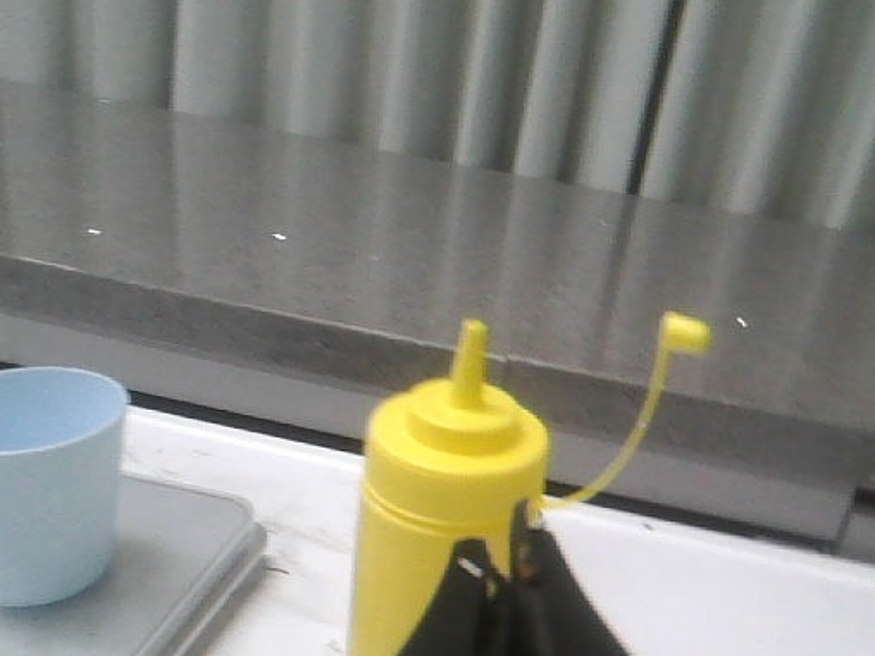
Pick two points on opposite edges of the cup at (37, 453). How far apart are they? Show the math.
Actual size ~ 10.0 cm
Edges: (37, 367), (37, 605)
Apparent size = 605 - 367 = 238 px
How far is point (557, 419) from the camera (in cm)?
53.1
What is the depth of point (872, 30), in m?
0.960
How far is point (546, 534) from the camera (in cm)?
11.5
